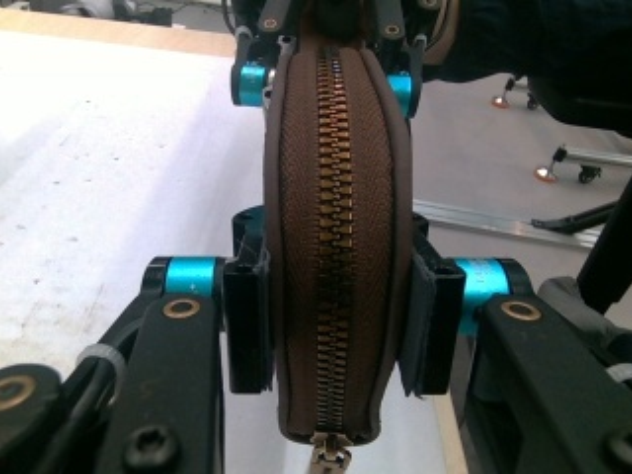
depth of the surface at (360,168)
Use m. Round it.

The estimated depth of the surface at (360,168) from the camera is 0.08 meters.

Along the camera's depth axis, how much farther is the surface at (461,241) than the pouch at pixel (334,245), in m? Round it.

How much farther the surface at (461,241) is than the pouch at pixel (334,245) from the camera: 1.23 meters.

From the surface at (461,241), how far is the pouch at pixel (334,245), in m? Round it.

The vector from the surface at (461,241) to the pouch at pixel (334,245) has a length of 1.30 meters.

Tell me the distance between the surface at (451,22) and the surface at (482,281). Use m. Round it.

Between the surface at (451,22) and the surface at (482,281), the distance is 0.25 meters.

